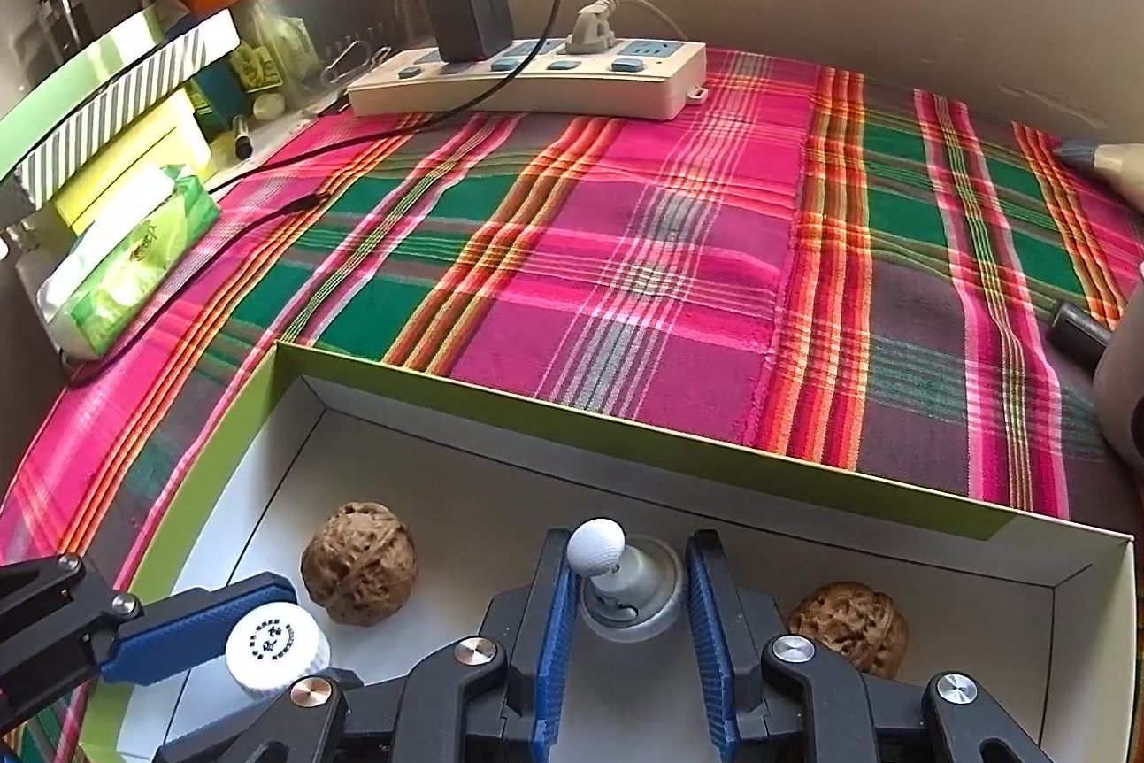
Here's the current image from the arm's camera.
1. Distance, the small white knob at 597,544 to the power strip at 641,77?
About 25.1 cm.
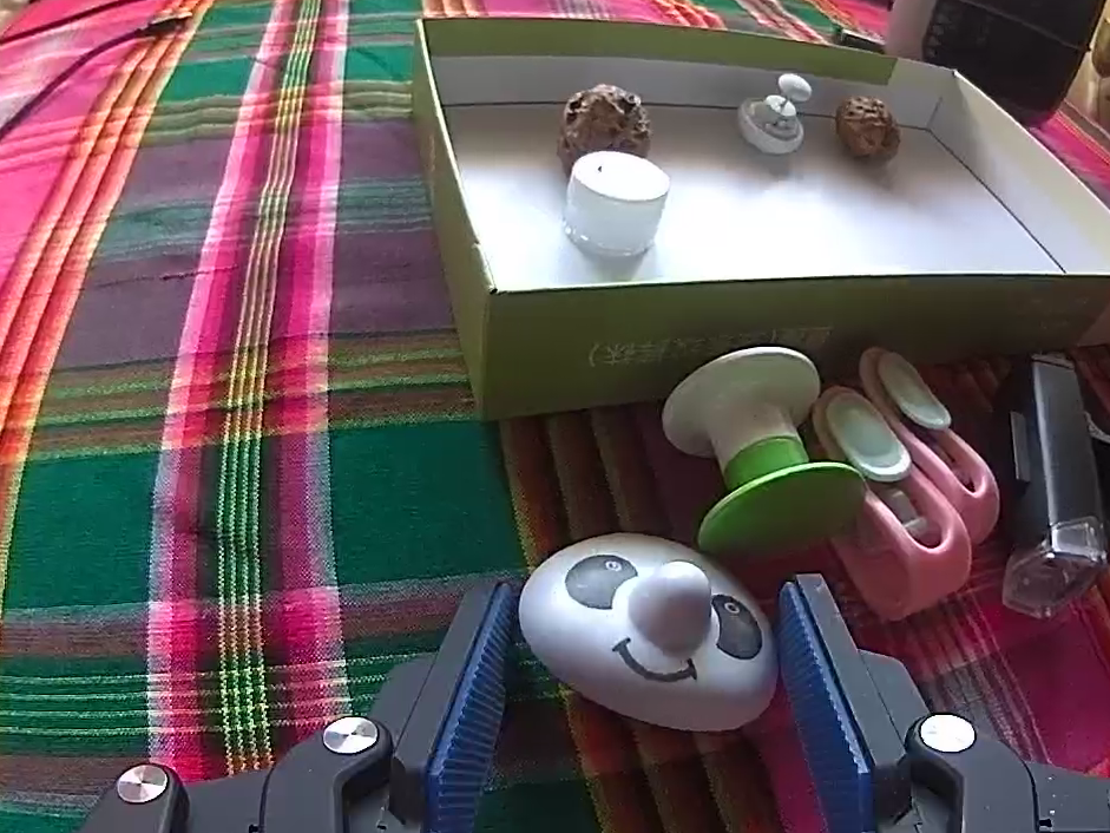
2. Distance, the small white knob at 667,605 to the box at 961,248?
About 20.3 cm.
